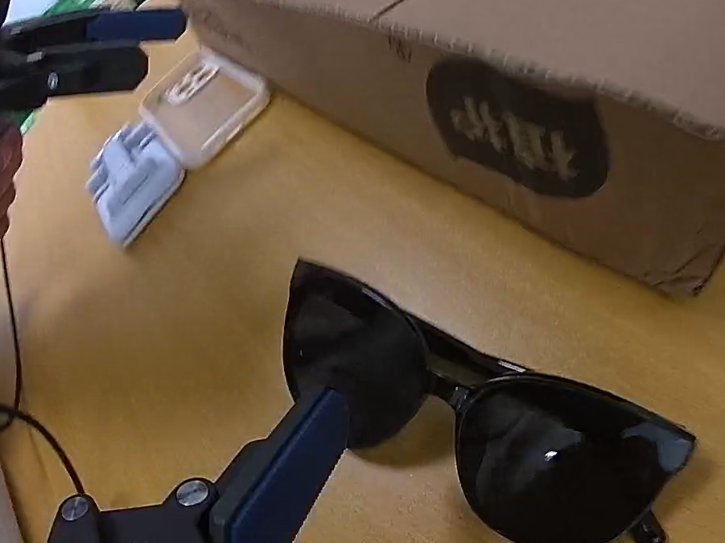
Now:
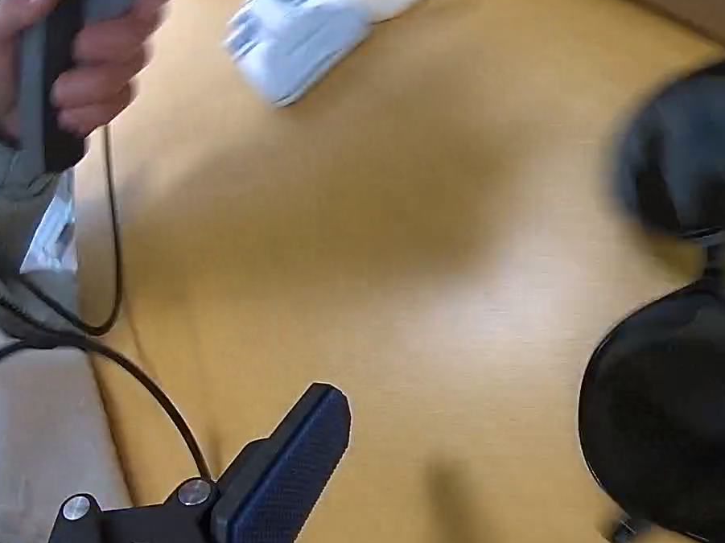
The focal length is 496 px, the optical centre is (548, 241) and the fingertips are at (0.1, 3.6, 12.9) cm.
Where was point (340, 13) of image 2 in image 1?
[163, 162]
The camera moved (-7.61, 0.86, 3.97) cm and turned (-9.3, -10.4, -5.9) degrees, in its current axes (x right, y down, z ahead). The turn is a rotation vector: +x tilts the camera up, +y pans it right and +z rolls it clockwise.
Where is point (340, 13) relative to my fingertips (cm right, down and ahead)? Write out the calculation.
Match in image 1: (163, 162)
Lens distortion: too large to triangulate
Estimated depth ≈ 21.8 cm
Right of the camera ≈ -10.6 cm
Down from the camera ≈ -11.7 cm
Offset = (right, down, depth) - fingertips = (-10.6, -11.7, 21.8) - (0.1, 3.6, 12.9) = (-10.7, -15.3, 8.9) cm
Would the fingertips close on that exact spot? no
